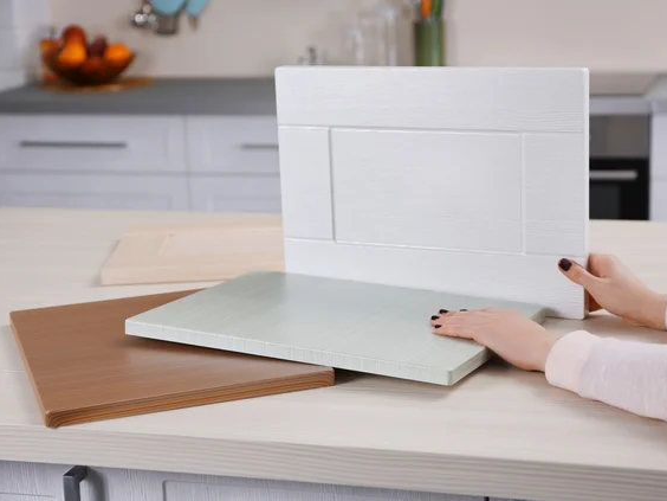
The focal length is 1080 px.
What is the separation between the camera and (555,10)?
339 centimetres

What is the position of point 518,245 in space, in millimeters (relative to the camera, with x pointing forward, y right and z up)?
(1267, 218, 6)

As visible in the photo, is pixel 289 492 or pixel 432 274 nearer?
pixel 289 492

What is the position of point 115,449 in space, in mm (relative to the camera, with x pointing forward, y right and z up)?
(1005, -203, -185)

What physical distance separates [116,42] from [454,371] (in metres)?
2.93

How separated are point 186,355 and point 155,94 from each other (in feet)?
7.34

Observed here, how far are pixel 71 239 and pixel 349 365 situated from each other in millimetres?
785

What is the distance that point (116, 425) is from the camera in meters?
1.01

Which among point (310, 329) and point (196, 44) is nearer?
point (310, 329)

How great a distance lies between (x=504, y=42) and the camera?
344 cm

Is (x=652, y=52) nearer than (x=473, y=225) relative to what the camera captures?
No

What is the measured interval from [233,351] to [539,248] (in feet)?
1.24

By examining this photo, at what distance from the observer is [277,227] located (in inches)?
67.4

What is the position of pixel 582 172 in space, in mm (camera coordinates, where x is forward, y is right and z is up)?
(1206, 279, 87)

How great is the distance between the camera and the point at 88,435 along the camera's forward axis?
1.01m

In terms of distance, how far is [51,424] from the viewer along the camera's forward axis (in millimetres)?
1011

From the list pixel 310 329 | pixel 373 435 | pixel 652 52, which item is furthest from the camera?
pixel 652 52

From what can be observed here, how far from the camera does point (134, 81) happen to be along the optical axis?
3579 mm

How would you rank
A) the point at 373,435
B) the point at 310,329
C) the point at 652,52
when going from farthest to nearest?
the point at 652,52 → the point at 310,329 → the point at 373,435

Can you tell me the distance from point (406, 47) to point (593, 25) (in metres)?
0.59

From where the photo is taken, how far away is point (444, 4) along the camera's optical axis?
344cm

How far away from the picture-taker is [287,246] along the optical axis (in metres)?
1.41

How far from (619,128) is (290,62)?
3.93 ft
